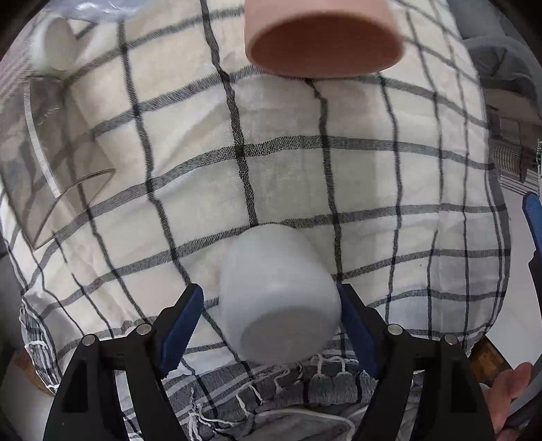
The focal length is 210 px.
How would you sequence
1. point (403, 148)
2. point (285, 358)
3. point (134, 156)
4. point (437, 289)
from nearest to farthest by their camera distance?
point (285, 358)
point (134, 156)
point (403, 148)
point (437, 289)

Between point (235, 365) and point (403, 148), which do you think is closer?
point (403, 148)

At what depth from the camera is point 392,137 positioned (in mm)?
141

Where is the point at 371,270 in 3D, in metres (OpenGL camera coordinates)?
(0.096, -0.046, -0.182)

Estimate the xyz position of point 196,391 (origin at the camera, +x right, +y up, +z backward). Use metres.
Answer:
(-0.092, -0.209, -0.188)

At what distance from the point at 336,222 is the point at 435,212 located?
0.123 metres

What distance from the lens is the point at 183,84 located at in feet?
0.350

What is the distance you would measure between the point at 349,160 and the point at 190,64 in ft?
0.421

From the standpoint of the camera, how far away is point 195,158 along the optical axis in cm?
12.5

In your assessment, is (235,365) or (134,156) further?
(235,365)

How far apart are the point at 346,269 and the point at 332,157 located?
0.097 m

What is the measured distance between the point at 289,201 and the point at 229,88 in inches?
3.37

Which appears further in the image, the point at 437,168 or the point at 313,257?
the point at 437,168

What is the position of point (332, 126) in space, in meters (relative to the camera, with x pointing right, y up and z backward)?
(0.042, 0.065, -0.132)

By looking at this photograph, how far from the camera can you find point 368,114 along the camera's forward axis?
0.132m

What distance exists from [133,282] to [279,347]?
5.25 inches

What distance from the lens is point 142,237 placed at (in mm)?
136

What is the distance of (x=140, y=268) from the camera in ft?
0.473

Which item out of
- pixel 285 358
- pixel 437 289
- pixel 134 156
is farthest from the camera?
pixel 437 289

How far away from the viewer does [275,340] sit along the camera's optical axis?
91 mm

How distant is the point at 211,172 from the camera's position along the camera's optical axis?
130mm

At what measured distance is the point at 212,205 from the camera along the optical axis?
138 millimetres

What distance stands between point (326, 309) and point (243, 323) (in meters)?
0.038
